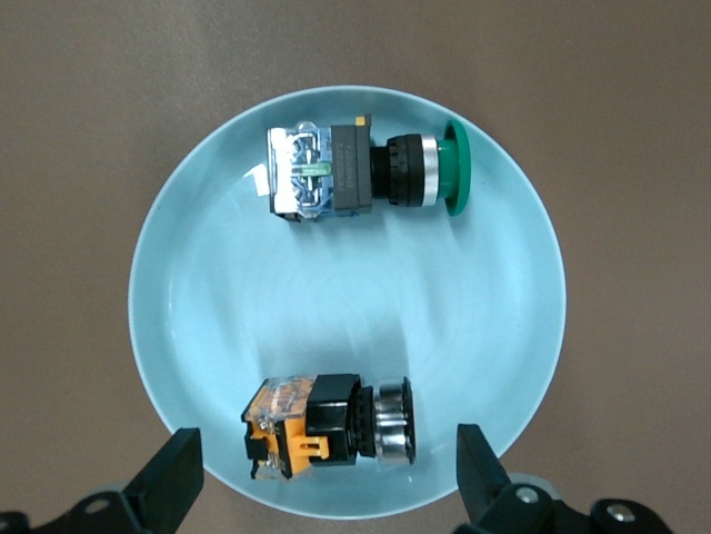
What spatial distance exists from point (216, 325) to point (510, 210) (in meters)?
0.141

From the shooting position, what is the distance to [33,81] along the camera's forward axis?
0.185m

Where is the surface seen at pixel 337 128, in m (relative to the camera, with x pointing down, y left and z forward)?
(-0.054, 0.008, 0.163)

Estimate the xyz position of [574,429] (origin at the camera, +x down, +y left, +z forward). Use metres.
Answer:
(0.078, -0.106, 0.209)

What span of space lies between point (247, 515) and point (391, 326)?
11.5 cm

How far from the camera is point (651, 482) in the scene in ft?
0.700

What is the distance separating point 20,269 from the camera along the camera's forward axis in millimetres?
191

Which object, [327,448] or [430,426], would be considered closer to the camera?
[327,448]

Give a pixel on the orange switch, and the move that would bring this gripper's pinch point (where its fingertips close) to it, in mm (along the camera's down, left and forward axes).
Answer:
(328, 427), offset (-2, 2, 2)

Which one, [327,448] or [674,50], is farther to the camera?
[674,50]

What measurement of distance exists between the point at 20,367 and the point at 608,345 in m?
0.275

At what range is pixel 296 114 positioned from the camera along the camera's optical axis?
17.8 centimetres

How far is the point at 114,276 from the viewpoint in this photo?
0.634ft

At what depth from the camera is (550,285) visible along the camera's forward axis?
0.189 meters

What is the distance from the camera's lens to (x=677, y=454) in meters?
0.213

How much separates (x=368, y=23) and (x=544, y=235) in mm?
121

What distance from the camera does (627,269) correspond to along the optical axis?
20.5 centimetres

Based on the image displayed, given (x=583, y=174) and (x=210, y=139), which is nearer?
(x=210, y=139)
